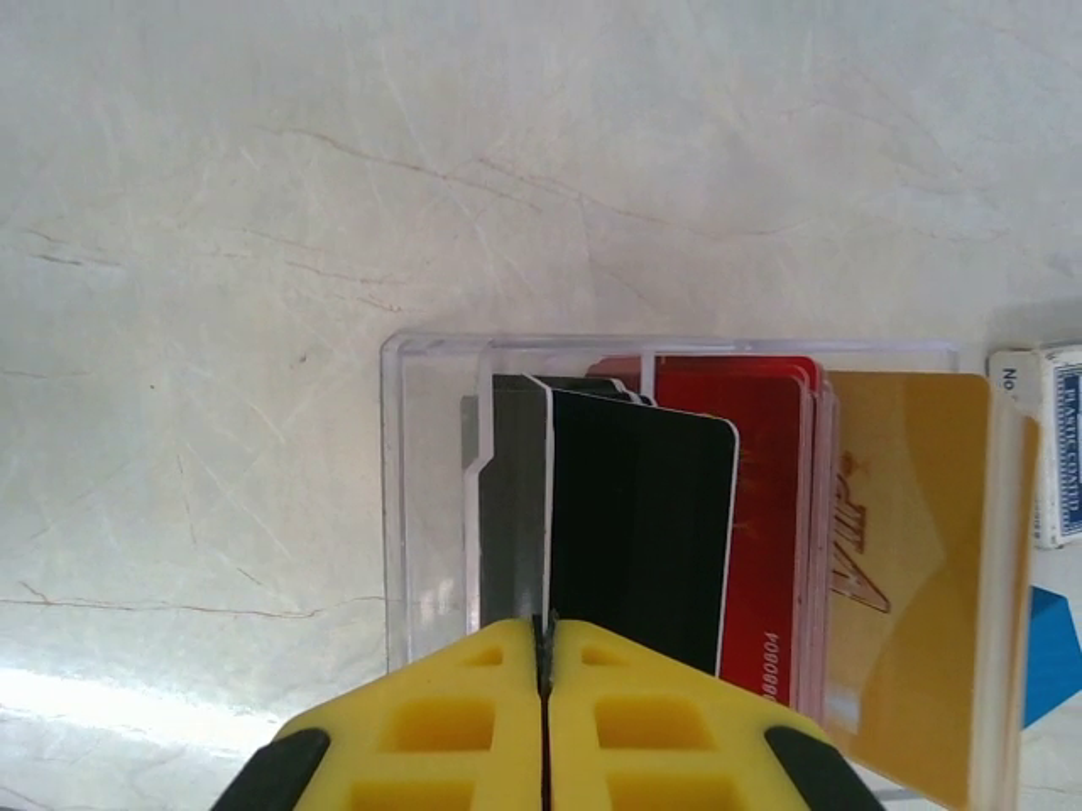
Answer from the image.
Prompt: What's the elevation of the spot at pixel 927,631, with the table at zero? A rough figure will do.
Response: ~0.09 meters

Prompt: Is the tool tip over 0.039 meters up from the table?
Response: yes

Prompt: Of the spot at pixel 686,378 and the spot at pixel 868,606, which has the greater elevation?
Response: the spot at pixel 868,606

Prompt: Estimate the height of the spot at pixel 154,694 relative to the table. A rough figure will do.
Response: ~0.00 meters

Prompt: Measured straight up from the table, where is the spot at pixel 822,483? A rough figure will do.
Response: ~0.08 meters

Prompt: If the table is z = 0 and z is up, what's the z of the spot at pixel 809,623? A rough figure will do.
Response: ~0.08 meters

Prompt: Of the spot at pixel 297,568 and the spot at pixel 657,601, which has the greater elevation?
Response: the spot at pixel 657,601

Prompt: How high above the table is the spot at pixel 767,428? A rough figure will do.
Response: ~0.07 meters

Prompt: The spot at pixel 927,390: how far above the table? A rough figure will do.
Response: ~0.09 meters

